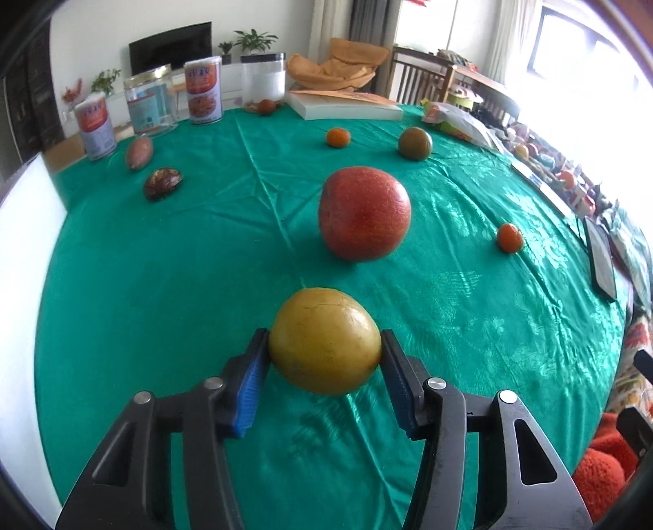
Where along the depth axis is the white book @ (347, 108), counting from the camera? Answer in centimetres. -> I'd say 38.1 cm.
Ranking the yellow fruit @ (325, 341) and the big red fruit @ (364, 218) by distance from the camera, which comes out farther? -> The big red fruit is deeper.
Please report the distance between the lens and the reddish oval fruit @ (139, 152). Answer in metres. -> Around 0.235 m.
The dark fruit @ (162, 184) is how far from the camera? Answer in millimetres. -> Looks like 209 mm.
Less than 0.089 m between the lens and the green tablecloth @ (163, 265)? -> No.
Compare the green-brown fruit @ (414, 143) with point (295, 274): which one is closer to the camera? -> Point (295, 274) is closer.
